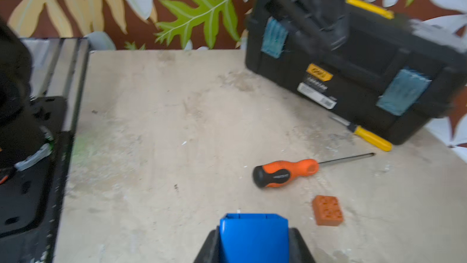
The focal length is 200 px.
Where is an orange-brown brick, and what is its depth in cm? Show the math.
Pixel: (328, 214)
Edges: (314, 213), (340, 207)
Apparent size = √((340 − 314)² + (213 − 207)²) = 27 px
True size ≈ 3.7 cm
Depth = focal length × true size / apparent size = 200 × 3.7 / 27 = 27.4 cm
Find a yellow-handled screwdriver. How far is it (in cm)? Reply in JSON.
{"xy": [371, 138], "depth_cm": 39.9}
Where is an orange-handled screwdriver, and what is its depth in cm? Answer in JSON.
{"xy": [275, 174], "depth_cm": 27.6}
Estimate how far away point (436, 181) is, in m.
0.37
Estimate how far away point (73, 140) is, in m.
0.28
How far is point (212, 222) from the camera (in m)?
0.25
